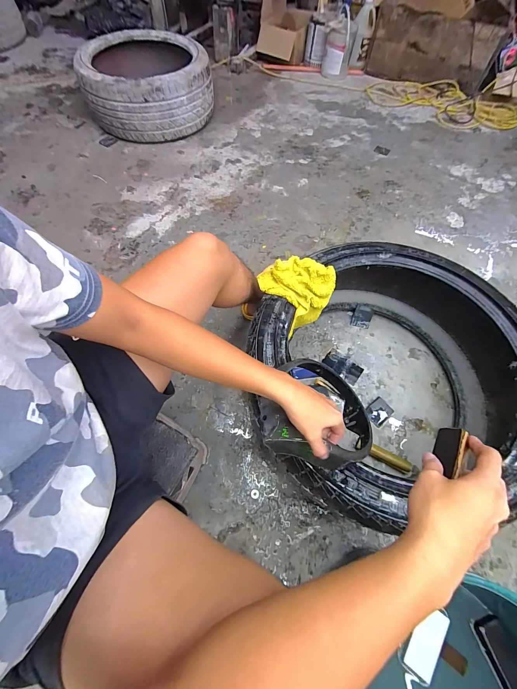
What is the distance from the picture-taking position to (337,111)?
154.9 centimetres

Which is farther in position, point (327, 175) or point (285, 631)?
point (327, 175)

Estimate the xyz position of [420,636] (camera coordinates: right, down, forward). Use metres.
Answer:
(0.247, 0.447, 0.420)

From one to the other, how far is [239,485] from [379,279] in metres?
0.73

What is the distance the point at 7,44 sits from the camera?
5.605ft

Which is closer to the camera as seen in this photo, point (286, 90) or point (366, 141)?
point (366, 141)

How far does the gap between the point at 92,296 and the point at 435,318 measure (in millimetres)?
951

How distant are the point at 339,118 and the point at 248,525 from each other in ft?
6.39

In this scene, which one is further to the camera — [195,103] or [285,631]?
[195,103]

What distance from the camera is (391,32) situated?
5.222 ft

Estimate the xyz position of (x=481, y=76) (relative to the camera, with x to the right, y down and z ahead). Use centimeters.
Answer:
(129.1, -155.7, 159.6)

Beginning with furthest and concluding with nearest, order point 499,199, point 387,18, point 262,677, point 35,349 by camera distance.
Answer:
1. point 387,18
2. point 499,199
3. point 35,349
4. point 262,677

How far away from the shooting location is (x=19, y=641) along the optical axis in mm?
166

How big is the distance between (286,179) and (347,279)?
664 mm

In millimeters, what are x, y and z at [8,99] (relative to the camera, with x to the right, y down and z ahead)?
(-1356, -1328, 1492)

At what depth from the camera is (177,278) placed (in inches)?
17.02

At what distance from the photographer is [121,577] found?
0.922 ft

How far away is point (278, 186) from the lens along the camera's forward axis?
48.44 inches

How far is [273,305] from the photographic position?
63.6 centimetres

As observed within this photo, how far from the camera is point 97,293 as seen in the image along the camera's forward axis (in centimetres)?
28.1

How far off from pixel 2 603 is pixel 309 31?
2.63 meters

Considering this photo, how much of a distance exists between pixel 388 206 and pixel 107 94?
4.279ft

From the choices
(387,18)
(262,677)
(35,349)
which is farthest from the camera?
(387,18)
